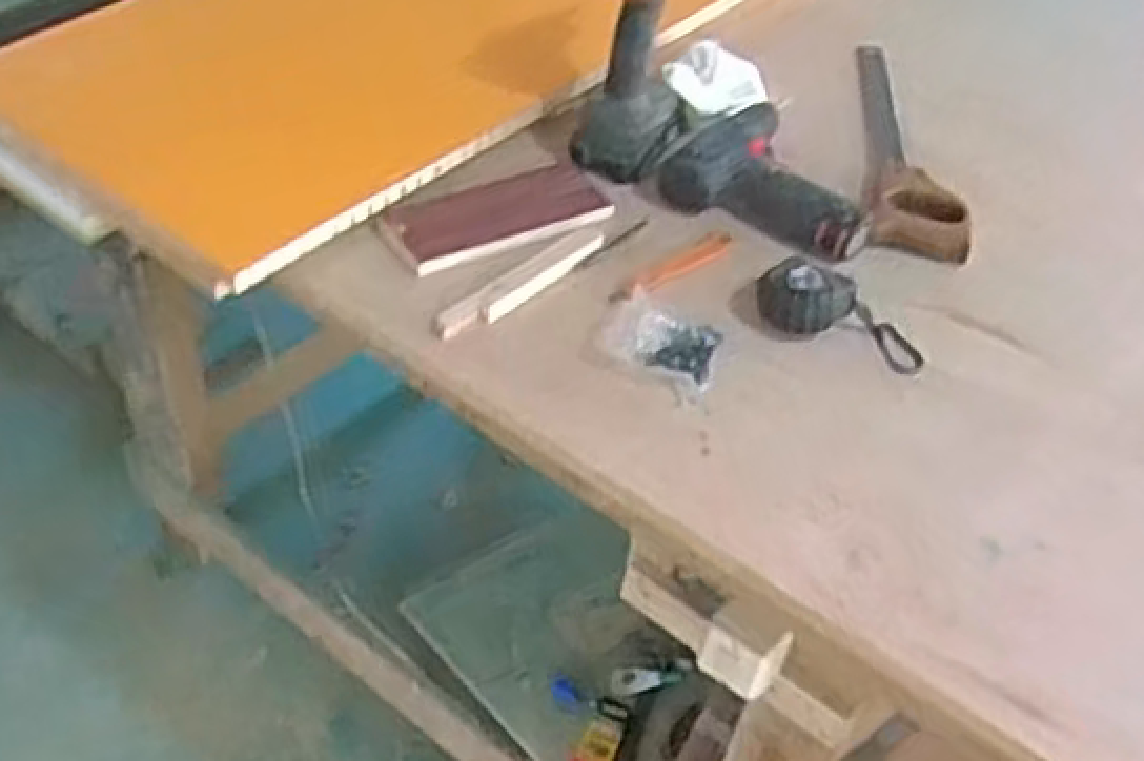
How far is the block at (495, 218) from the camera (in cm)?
111.0
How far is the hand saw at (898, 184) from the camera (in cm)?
120.9
